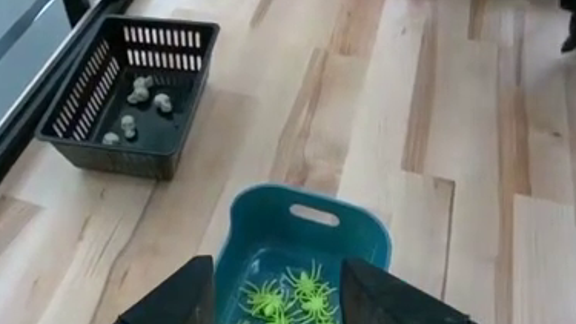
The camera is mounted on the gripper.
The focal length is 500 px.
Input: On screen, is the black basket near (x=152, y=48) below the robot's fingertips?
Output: No
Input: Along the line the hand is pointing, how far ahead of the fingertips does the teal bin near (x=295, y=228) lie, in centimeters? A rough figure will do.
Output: 22
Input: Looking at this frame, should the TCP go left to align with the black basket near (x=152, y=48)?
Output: Yes
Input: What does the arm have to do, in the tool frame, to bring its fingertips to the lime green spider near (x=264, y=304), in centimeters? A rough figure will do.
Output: 1 to the right / 13 down / 19 forward
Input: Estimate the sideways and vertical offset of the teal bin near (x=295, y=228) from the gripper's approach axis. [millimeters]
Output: 32 to the right / 86 down
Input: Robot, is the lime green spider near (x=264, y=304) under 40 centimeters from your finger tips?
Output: Yes
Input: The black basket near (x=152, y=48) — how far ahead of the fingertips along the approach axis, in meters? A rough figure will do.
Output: 0.39
